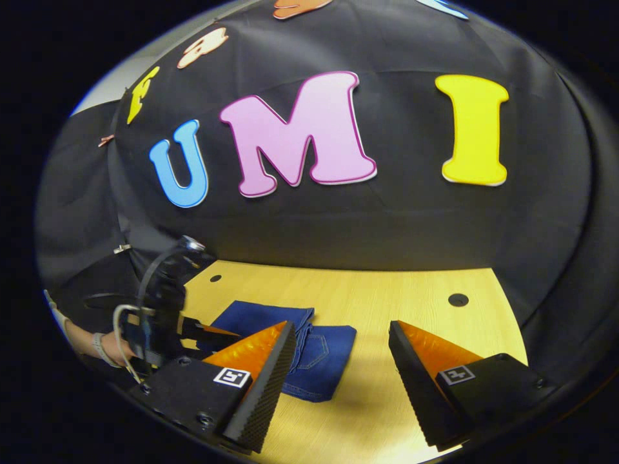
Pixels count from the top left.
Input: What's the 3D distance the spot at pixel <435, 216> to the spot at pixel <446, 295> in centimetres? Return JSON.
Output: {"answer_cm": 22.3}
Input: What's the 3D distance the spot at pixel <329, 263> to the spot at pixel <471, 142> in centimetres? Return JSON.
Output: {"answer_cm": 53.3}
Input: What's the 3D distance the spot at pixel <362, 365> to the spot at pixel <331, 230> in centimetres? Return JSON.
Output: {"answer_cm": 37.8}
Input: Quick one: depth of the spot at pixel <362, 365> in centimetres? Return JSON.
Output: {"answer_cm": 29.7}
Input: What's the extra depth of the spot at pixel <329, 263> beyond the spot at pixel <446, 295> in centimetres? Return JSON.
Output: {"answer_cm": 22.3}
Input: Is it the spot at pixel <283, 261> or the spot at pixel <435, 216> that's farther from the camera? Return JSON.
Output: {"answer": "spot at pixel <283, 261>"}
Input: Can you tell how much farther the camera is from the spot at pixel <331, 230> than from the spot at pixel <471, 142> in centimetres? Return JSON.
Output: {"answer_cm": 25.4}
